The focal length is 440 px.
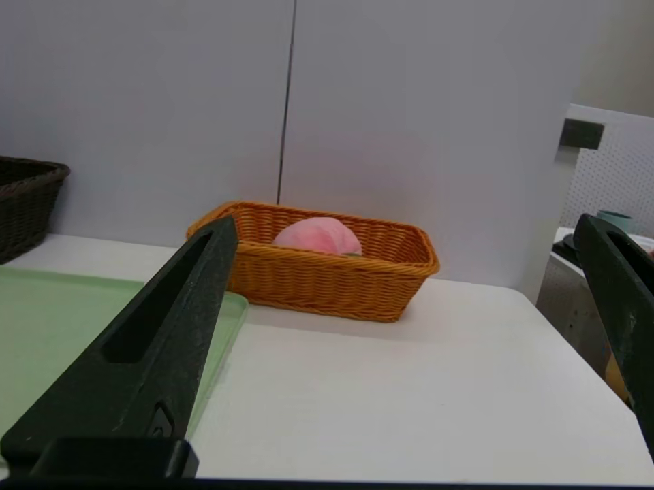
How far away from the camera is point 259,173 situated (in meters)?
0.660

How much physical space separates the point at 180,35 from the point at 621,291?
0.641m

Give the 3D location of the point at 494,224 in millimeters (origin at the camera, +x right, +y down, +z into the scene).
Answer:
(262, -31, 670)

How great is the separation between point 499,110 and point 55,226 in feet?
2.230

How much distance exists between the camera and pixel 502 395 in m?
0.414

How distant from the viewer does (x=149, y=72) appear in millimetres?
621

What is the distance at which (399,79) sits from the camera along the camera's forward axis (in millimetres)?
608

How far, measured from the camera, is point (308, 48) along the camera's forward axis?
23.64 inches

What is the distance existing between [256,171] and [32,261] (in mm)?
308

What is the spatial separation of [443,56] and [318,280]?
35.4 centimetres

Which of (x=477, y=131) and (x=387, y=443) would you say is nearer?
(x=387, y=443)

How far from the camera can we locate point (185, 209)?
0.682 m

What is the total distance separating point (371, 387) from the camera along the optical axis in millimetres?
407

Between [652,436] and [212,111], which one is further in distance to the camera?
[212,111]

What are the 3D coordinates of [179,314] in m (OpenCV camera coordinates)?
(-0.027, 0.013, 0.085)

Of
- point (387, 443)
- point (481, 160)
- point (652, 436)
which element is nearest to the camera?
point (652, 436)

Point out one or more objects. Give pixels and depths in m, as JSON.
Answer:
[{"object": "orange basket", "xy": [328, 279], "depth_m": 0.505}, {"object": "peach", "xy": [317, 235], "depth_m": 0.537}]

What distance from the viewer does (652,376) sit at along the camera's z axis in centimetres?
7.8
